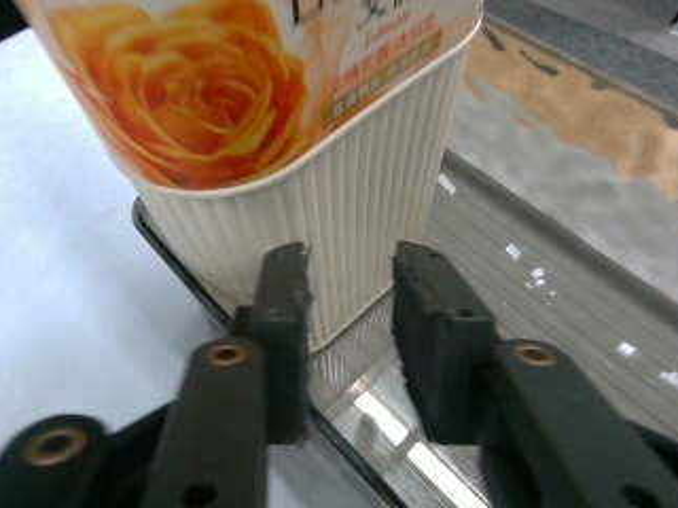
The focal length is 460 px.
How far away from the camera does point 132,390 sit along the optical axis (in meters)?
0.19

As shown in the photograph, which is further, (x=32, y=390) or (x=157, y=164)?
(x=32, y=390)

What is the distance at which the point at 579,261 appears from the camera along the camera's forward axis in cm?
21.3

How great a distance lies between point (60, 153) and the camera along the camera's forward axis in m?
0.25

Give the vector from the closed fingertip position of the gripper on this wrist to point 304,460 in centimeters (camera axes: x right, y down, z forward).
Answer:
(-1.5, 7.2, 6.1)

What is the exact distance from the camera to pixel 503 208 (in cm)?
22.8

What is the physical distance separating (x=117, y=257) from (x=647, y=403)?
0.24 m

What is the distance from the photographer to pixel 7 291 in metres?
0.21

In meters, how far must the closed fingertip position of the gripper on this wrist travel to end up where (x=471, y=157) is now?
0.15

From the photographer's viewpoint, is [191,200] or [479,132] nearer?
[191,200]

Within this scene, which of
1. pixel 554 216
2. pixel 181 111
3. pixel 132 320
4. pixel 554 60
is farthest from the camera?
pixel 554 216

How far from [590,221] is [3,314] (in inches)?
10.70

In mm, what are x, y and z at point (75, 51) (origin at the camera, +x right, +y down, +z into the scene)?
(-39, -30, 65)

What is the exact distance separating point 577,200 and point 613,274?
3.7cm

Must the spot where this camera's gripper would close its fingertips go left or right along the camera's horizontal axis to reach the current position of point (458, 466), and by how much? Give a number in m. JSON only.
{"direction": "right", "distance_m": 0.042}

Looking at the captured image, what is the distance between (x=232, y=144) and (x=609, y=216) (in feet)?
0.59

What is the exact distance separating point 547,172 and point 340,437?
16.2 cm

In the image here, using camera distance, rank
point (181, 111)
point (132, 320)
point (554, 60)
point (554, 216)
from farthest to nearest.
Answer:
point (554, 216) → point (132, 320) → point (554, 60) → point (181, 111)

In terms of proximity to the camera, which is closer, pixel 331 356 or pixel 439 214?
pixel 331 356

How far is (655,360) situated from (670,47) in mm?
1375

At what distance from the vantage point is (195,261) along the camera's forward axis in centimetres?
9.7

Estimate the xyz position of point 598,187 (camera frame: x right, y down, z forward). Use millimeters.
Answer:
(107, -28, 196)

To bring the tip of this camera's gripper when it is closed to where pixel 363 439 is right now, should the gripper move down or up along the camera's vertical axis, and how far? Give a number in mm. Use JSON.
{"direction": "down", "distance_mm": 65}

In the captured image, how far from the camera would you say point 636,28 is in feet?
4.13

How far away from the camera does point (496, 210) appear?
228 millimetres

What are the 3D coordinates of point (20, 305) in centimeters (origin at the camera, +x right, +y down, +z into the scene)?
(-15.1, 2.4, 20.7)

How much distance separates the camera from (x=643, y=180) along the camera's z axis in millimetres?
179
